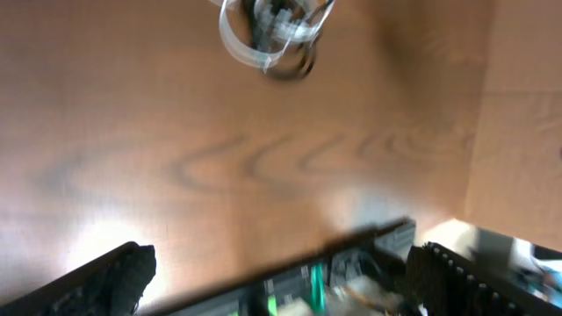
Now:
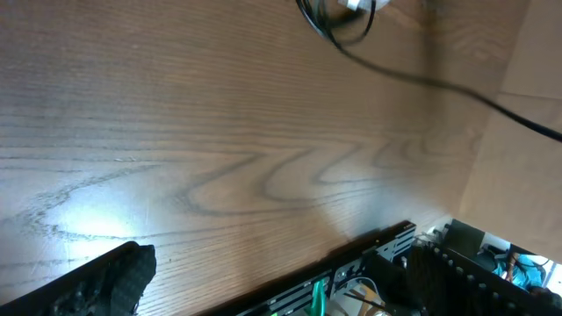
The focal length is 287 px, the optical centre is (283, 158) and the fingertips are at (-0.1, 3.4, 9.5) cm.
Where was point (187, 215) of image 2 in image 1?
[180, 188]
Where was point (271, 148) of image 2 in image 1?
[256, 132]
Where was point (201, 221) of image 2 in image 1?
[194, 196]
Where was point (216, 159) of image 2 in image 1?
[204, 138]
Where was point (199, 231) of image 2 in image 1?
[193, 205]
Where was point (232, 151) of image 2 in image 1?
[219, 132]
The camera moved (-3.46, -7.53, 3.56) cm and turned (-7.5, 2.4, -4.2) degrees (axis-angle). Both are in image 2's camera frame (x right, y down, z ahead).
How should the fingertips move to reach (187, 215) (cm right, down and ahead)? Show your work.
Match in image 1: (180, 188)
Lens distortion: small
Without the rotation = (180, 188) rotated by (7.5, -2.4, 4.2) degrees = (166, 142)
Parallax in y = 142 − 215 = -73 px
Pixels from centre = 142 − 158 = -16 px
Depth = (focal length × move down − pixels from centre × move ahead) / parallax = (287 × (-7.53) − (-16) × 3.56) / (-73) = (-2161.11 − (-56.96)) / (-73) = -2104.15 / (-73) = 28.8 cm
Right of the camera = (x − centre x) × depth / focal length = (187 − 283) × 28.8 / 287 = -9.6 cm
Down from the camera = (y − centre y) × depth / focal length = (215 − 158) × 28.8 / 287 = 5.7 cm
Offset = (right, down, depth) − fingertips = (-9.6, 5.7, 28.8) − (-0.1, 3.4, 9.5) = (-9.5, 2.3, 19.3) cm
Between the fingers? no
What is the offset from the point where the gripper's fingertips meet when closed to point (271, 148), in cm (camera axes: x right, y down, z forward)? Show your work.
Match in image 1: (256, 132)
Lens distortion: small
Without the rotation = (256, 132) rotated by (7.5, -2.4, 4.2) degrees = (247, 91)
Parallax in y = 91 − 148 = -57 px
Pixels from centre = 91 − 158 = -67 px
Depth = (focal length × move down − pixels from centre × move ahead) / parallax = (287 × (-7.53) − (-67) × 3.56) / (-57) = (-2161.11 − (-238.52)) / (-57) = -1922.59 / (-57) = 33.7 cm
Right of the camera = (x − centre x) × depth / focal length = (271 − 283) × 33.7 / 287 = -1.4 cm
Down from the camera = (y − centre y) × depth / focal length = (148 − 158) × 33.7 / 287 = -1.2 cm
Offset = (right, down, depth) − fingertips = (-1.4, -1.2, 33.7) − (-0.1, 3.4, 9.5) = (-1.3, -4.6, 24.2) cm
Between the fingers? no
